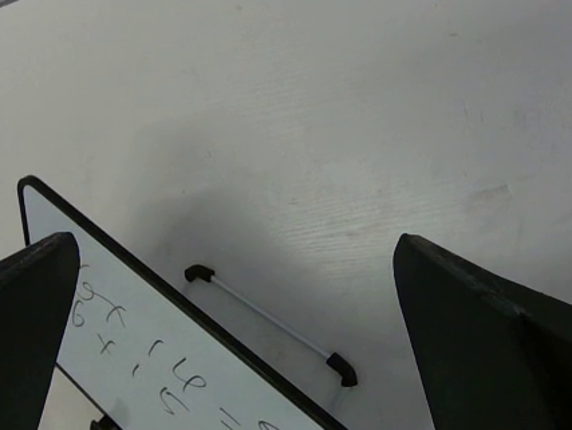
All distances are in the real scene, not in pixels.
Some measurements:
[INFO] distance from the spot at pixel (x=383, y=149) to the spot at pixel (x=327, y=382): 0.175 m
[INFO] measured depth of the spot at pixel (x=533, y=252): 0.362 m
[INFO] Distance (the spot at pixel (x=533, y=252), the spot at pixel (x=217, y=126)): 0.253 m
